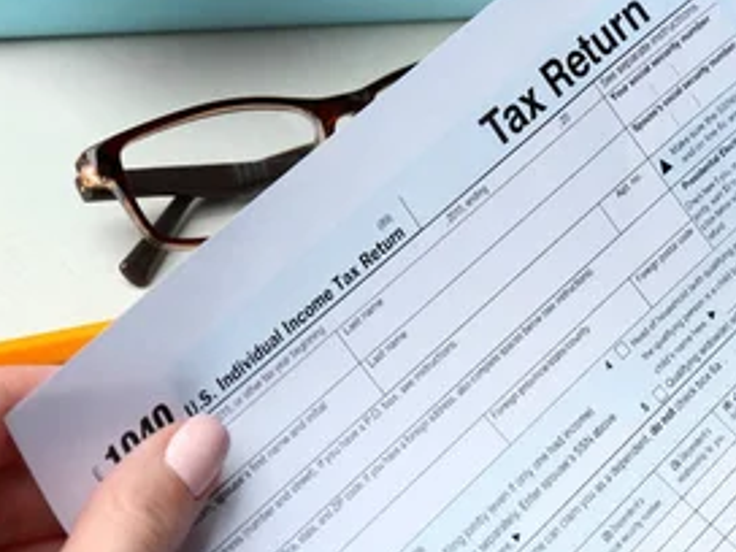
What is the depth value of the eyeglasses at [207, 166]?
around 0.730 meters
